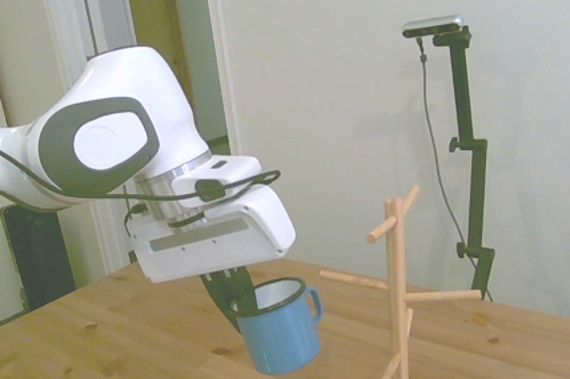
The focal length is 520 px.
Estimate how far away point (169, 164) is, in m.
0.53
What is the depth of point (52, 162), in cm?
45.1
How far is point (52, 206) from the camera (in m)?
0.54
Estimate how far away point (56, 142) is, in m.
0.45
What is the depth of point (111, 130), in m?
0.47
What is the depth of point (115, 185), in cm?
48.1
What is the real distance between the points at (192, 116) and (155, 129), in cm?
6.1
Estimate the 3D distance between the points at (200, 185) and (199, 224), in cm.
6.1
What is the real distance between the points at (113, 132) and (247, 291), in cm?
23.5
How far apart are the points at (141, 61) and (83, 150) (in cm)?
11.7
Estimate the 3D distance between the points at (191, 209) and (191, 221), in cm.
1.3
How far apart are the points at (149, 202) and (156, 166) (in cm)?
4.5
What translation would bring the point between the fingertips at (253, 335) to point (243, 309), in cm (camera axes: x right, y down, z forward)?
-1.1, -3.6, -2.2
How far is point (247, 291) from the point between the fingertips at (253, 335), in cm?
6.0
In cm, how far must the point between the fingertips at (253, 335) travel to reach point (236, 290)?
6.7
